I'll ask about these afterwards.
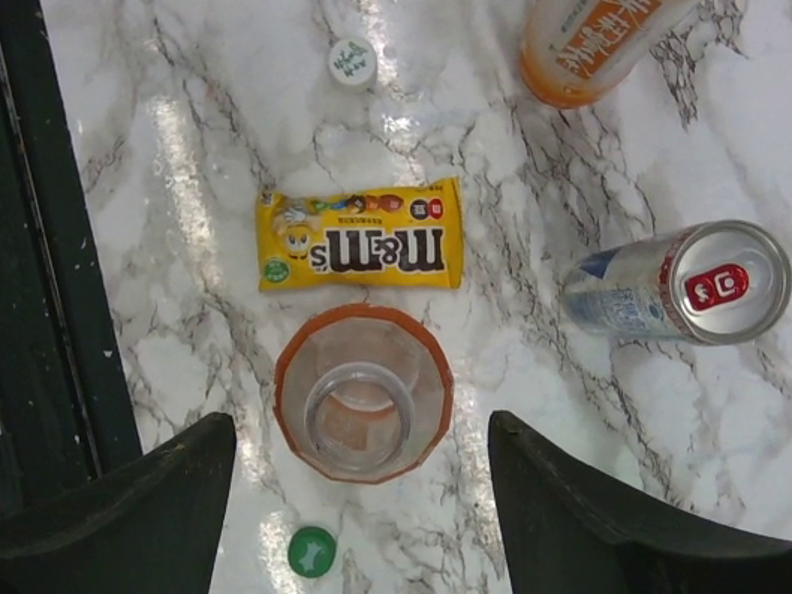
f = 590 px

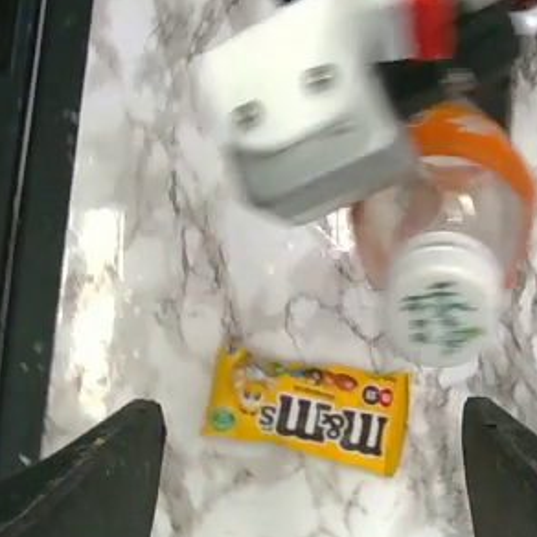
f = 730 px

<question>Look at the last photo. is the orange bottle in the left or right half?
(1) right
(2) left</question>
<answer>(1) right</answer>
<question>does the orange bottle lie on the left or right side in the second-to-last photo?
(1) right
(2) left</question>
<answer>(1) right</answer>
